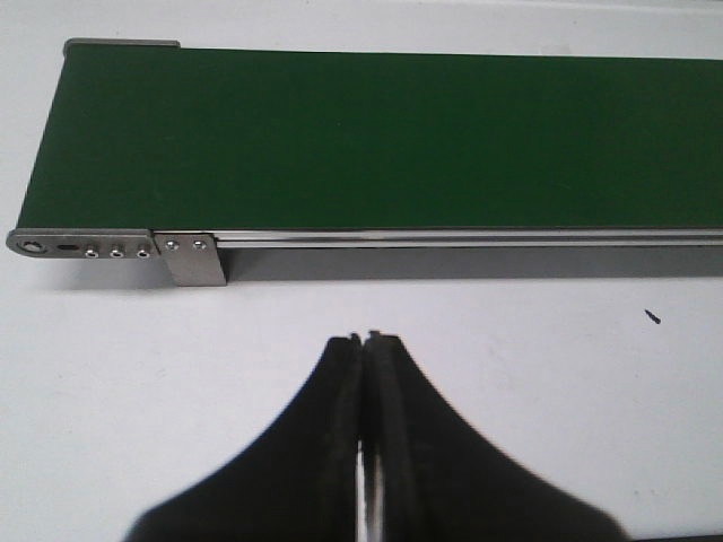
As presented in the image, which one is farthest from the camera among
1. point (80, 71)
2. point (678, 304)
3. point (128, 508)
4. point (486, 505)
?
point (678, 304)

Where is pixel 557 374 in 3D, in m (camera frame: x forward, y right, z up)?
(0.369, 0.129, -0.085)

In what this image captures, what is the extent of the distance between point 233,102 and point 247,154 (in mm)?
45

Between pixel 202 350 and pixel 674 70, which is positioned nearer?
pixel 202 350

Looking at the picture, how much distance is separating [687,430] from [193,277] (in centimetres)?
33.4

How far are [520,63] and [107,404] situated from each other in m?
0.365

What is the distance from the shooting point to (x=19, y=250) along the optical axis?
32.3 cm

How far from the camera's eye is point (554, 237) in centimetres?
34.9

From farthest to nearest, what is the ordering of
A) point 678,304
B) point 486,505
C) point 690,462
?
point 678,304, point 690,462, point 486,505

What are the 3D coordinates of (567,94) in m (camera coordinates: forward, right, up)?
(0.404, 0.149, 0.110)

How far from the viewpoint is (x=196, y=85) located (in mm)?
380

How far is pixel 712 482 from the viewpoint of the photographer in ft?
1.122

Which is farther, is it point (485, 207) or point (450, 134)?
point (450, 134)

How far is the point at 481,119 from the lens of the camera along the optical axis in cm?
38.7

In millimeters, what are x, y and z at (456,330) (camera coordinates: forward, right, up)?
(380, 65, -58)

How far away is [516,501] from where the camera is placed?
6.2 centimetres

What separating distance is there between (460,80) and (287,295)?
198mm

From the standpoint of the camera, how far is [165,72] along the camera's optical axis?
38.3 cm

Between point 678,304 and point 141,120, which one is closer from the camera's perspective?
point 141,120

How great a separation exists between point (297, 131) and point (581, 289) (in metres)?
0.231

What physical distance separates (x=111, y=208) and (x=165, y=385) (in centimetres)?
11.3

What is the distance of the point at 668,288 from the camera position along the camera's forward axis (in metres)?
0.408

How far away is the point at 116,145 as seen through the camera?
352 mm
